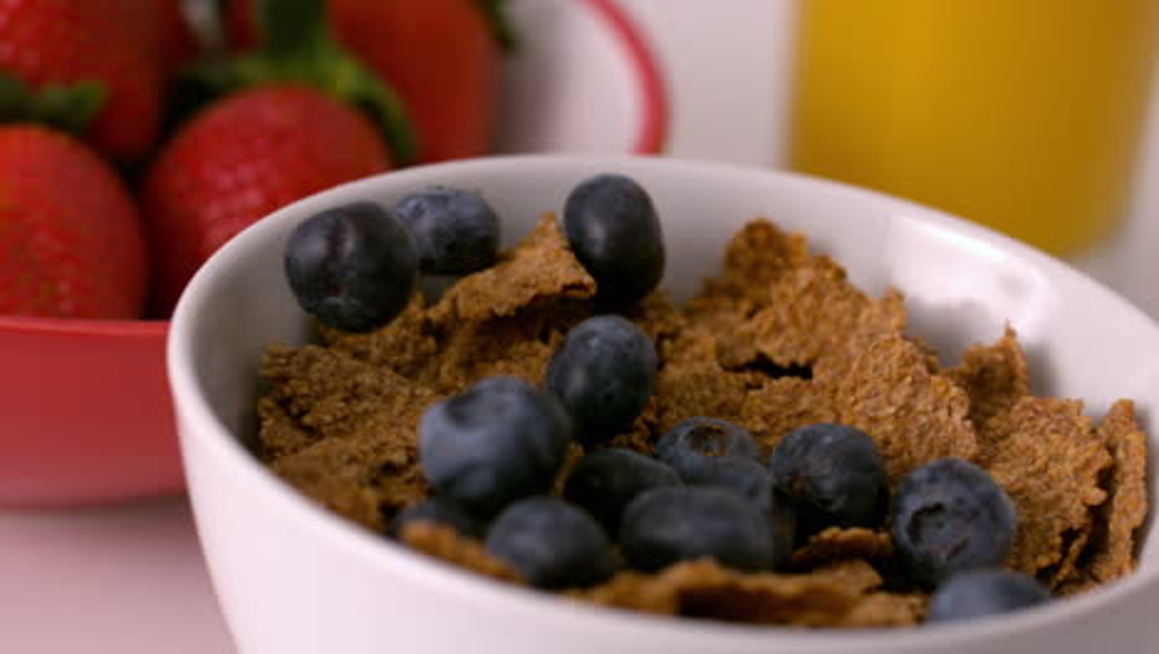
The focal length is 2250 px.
**Question:** What's the z-distance of the red strawberry at x=248, y=172 from the camera?
A) 5 cm B) 9 cm C) 16 cm D) 30 cm
**Answer:** D) 30 cm

**Question:** Depth to the brown cereal flake at x=741, y=593, please.
A) 58 cm B) 19 cm C) 33 cm
**Answer:** B) 19 cm

**Question:** Which is closer to the camera if you compare the spot at x=112, y=50 and the blueberry at x=494, y=442?
A) the blueberry at x=494, y=442 B) the spot at x=112, y=50
**Answer:** A) the blueberry at x=494, y=442

**Question:** As seen in the photo, which lies farther from the camera: the spot at x=650, y=538 or the spot at x=1073, y=357?
A) the spot at x=650, y=538 B) the spot at x=1073, y=357
**Answer:** B) the spot at x=1073, y=357

**Question:** Tell me how far it is between the red strawberry at x=248, y=172 and the brown cereal flake at x=741, y=593.
A) 8 cm B) 13 cm
**Answer:** B) 13 cm

